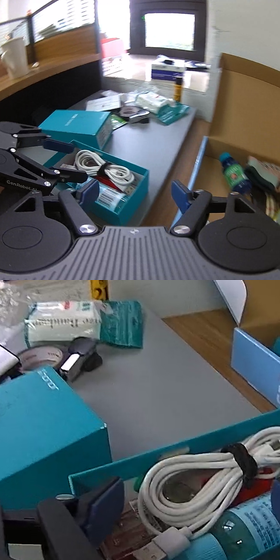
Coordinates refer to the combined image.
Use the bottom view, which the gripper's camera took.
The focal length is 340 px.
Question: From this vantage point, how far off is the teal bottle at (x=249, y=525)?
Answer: 163 mm

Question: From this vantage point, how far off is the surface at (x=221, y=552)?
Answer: 160 mm

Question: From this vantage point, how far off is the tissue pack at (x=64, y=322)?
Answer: 388 mm

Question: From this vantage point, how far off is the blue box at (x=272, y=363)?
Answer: 331 mm

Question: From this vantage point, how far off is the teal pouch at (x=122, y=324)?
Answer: 422 mm

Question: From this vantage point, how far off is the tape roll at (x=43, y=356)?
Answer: 363 mm

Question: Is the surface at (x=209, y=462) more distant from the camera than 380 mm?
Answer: nope

